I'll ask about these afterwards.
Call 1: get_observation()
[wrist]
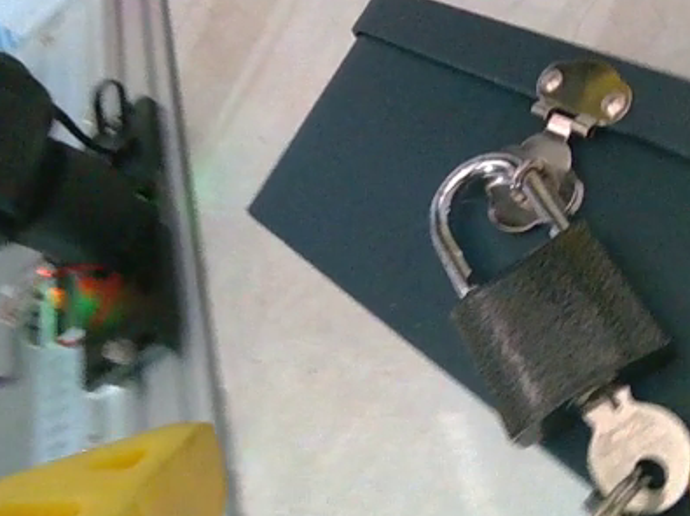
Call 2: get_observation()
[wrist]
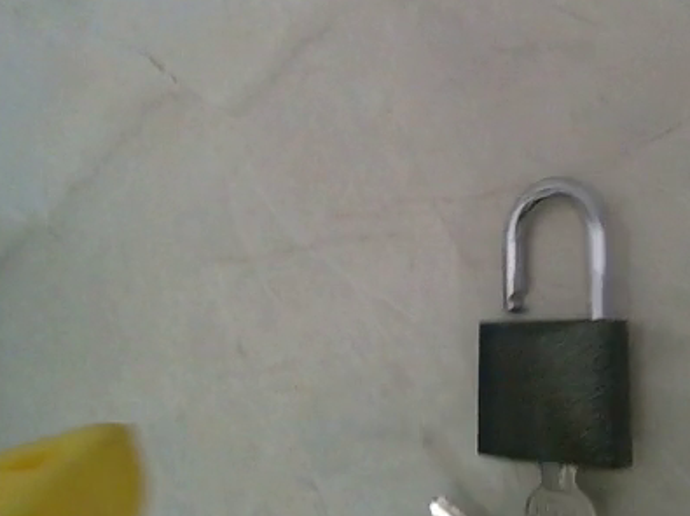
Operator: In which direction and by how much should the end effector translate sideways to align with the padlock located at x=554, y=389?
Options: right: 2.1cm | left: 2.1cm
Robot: right: 2.1cm
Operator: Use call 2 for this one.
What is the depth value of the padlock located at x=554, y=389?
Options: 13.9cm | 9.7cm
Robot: 13.9cm
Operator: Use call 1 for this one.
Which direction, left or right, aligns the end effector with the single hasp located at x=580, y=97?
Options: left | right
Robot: right
